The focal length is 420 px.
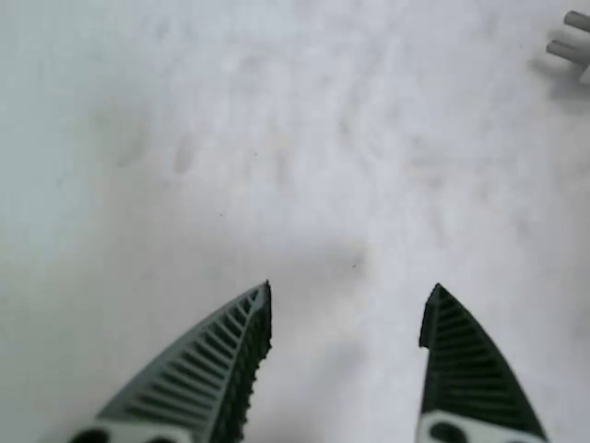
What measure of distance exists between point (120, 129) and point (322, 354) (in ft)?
0.363

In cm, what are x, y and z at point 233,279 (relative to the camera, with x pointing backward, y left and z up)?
(-14.6, 1.8, -2.2)

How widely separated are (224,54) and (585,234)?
0.135m

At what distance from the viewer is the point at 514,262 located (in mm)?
132

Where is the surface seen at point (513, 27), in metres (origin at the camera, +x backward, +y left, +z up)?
(-0.137, -0.074, 0.062)

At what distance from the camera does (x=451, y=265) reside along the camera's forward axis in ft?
0.442

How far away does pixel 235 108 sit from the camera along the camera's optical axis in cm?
15.2

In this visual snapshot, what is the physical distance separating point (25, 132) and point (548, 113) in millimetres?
190

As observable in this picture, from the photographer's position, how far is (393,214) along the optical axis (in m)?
0.139

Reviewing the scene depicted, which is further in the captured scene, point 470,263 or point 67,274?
point 67,274

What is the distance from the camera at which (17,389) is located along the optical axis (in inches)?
6.12

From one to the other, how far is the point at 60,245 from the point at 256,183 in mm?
79

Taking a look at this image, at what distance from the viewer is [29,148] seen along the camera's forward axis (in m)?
0.166

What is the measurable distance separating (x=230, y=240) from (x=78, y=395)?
78mm

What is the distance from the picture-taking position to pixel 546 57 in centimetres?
13.5

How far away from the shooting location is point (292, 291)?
142mm

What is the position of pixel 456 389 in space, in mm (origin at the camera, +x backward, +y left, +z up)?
(-84, -34, -35)

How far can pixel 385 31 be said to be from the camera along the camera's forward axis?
144 millimetres

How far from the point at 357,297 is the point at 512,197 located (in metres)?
0.058
